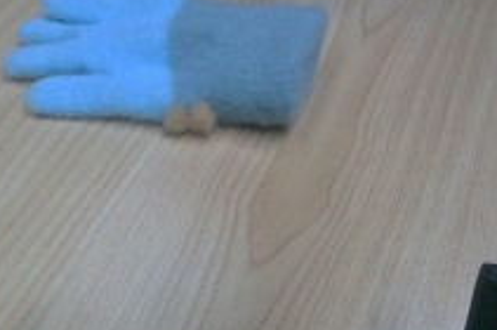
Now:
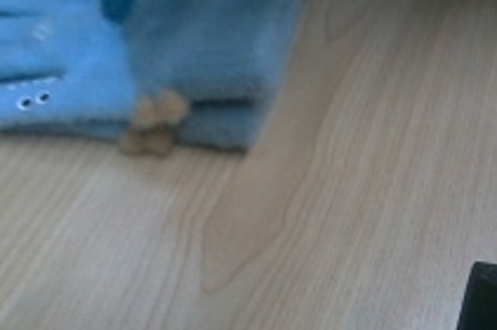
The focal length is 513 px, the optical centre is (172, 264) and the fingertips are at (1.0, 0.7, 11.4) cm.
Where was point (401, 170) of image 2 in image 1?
[442, 151]
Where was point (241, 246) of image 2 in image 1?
[287, 220]
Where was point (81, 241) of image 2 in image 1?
[131, 217]
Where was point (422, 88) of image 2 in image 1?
[460, 77]
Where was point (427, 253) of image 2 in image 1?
[471, 228]
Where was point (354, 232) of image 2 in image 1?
[397, 209]
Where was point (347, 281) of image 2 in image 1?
[392, 254]
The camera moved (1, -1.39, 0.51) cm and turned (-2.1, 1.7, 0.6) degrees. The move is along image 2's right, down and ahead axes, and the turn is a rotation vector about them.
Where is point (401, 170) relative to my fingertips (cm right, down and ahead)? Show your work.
Match in image 1: (442, 151)
Lens distortion: small
With the camera's turn undone = (442, 151) rotated by (2.1, -1.7, -0.6) degrees = (424, 130)
Disparity in y = 130 - 170 = -40 px
Pixels from centre = 130 - 264 = -134 px
Depth = (focal length · move down - pixels from centre · move ahead) / disparity = (513 · (-1.39) - (-134) · 0.51) / (-40) = (-713.07 - (-68.34)) / (-40) = -644.73 / (-40) = 16.1 cm
Right of the camera = (x - centre x) · depth / focal length = (401 - 172) · 16.1 / 513 = 7.2 cm
Down from the camera = (y - centre y) · depth / focal length = (170 - 264) · 16.1 / 513 = -3.0 cm
From the fingertips = (right, down, depth) - fingertips = (7.2, -3.0, 16.1) - (1.0, 0.7, 11.4) = (6.2, -3.7, 4.7) cm
Is that point where the fingertips would close? no
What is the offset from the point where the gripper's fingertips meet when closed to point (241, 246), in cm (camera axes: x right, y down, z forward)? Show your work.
Match in image 1: (287, 220)
Lens distortion: small
With the camera's turn undone = (287, 220) rotated by (2.1, -1.7, -0.6) degrees = (271, 200)
Disparity in y = 200 - 246 = -46 px
Pixels from centre = 200 - 264 = -64 px
Depth = (focal length · move down - pixels from centre · move ahead) / disparity = (513 · (-1.39) - (-64) · 0.51) / (-46) = (-713.07 - (-32.64)) / (-46) = -680.43 / (-46) = 14.8 cm
Right of the camera = (x - centre x) · depth / focal length = (241 - 172) · 14.8 / 513 = 2.0 cm
Down from the camera = (y - centre y) · depth / focal length = (246 - 264) · 14.8 / 513 = -0.5 cm
From the fingertips = (right, down, depth) - fingertips = (2.0, -0.5, 14.8) - (1.0, 0.7, 11.4) = (1.0, -1.2, 3.4) cm
Is that point where the fingertips would close? no
